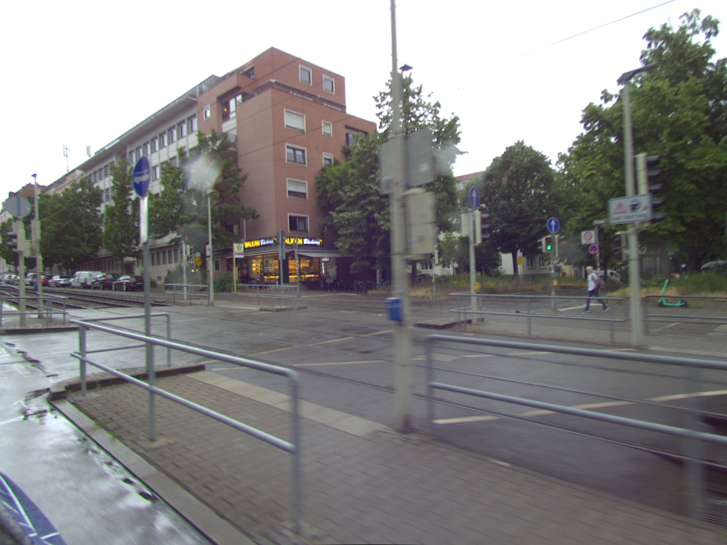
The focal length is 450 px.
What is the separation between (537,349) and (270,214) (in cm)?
3041

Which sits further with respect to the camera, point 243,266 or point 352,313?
point 243,266

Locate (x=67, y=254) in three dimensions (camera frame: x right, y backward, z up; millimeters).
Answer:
(-36060, -55975, 2191)

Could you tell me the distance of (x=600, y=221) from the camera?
20759 mm

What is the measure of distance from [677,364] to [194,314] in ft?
51.3

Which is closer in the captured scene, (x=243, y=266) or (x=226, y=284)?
(x=226, y=284)

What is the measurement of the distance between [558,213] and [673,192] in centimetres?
2198

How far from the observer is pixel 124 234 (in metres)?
48.6

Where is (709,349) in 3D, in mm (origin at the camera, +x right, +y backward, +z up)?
(6249, -8062, -1345)

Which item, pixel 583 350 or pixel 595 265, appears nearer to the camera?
pixel 583 350

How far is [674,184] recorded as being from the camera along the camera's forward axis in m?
21.7

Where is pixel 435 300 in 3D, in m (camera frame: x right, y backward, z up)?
(4.17, -26.25, -1.57)

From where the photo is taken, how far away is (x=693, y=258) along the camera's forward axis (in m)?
29.2

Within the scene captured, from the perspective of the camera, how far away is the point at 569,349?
8358 millimetres

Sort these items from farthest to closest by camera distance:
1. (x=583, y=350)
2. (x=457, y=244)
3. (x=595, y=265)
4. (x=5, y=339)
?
(x=457, y=244)
(x=595, y=265)
(x=5, y=339)
(x=583, y=350)

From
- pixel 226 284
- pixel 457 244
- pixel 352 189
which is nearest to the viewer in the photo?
pixel 352 189

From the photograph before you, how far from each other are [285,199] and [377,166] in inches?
1297

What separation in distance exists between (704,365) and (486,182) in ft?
114

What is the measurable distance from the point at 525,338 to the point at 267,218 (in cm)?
2936

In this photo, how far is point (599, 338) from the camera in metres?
9.51

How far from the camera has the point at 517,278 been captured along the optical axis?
34190mm

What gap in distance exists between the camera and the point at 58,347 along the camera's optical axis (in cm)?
992

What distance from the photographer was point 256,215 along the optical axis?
35940mm
